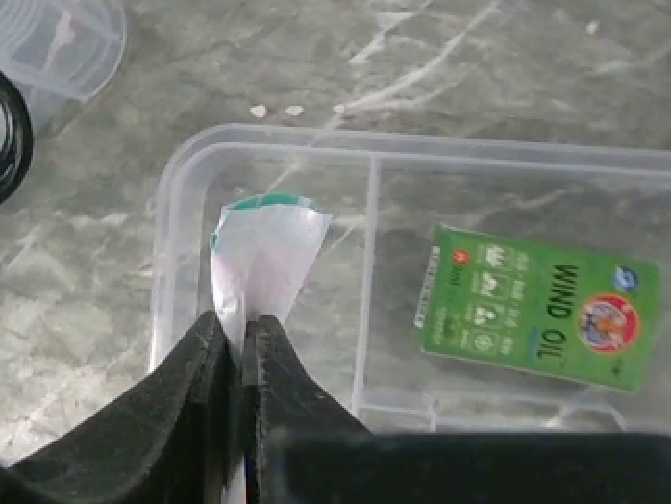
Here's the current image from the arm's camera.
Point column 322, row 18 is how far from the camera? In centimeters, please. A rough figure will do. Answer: 22cm.
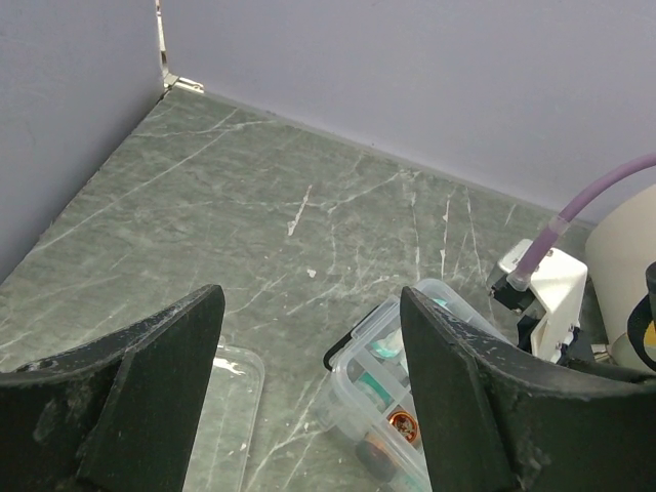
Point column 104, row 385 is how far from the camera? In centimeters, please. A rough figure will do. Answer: 7cm.
